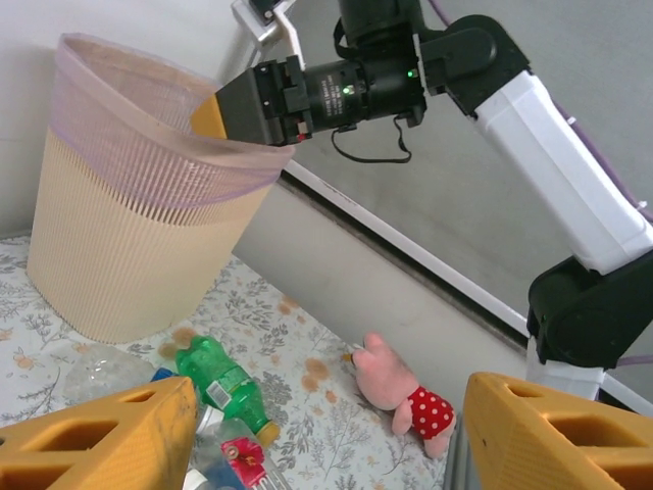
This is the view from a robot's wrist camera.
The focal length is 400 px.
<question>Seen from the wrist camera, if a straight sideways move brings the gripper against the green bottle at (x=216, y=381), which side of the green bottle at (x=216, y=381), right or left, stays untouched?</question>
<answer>Left</answer>
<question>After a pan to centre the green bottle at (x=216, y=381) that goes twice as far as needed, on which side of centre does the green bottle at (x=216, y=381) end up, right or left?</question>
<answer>Right</answer>
